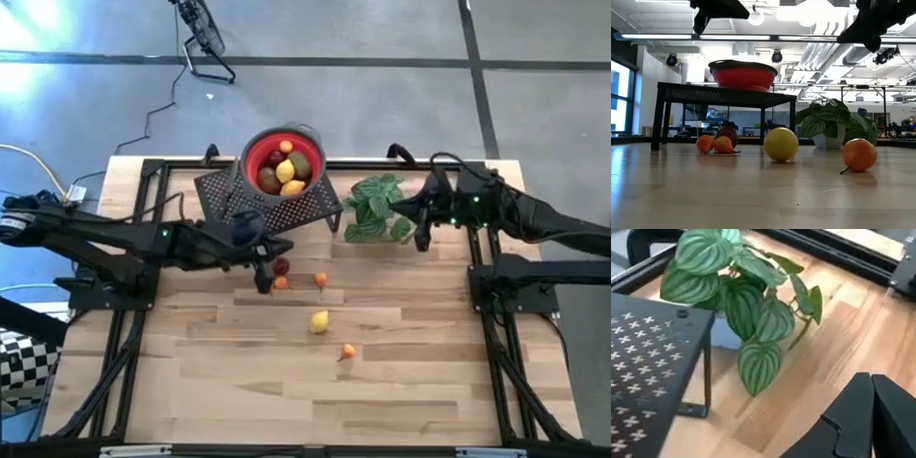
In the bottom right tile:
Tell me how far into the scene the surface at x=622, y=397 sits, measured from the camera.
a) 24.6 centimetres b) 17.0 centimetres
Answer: a
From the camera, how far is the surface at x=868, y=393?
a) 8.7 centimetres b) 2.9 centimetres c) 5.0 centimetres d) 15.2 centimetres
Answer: a
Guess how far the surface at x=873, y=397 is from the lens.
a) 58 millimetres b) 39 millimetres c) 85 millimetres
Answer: c
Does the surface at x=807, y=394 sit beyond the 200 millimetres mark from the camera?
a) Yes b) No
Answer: a
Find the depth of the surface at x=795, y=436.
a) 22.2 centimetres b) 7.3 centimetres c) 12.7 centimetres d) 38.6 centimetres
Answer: d
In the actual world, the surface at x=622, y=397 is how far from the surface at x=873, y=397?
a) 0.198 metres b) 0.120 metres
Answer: a
